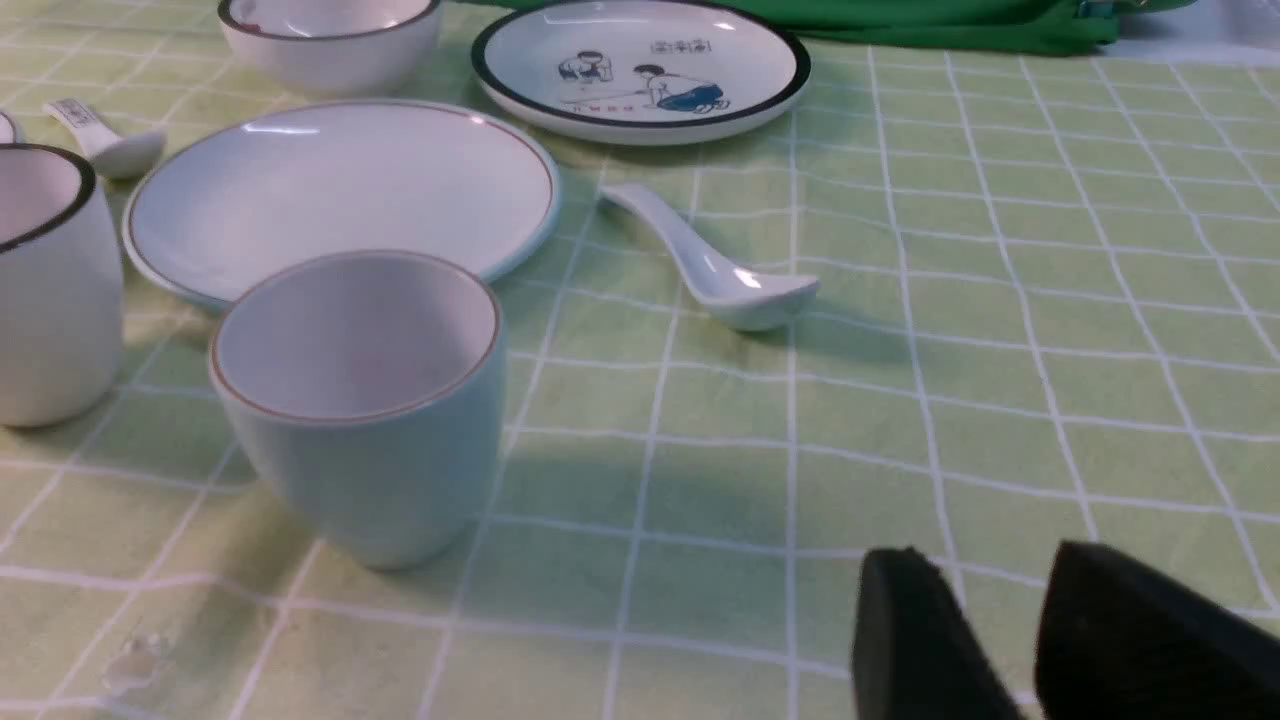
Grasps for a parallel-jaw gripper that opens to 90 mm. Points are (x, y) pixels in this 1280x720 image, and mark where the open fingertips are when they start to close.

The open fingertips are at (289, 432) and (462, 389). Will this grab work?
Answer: No

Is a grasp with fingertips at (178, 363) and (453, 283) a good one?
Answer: No

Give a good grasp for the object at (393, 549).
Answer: [[204, 446], [534, 377]]

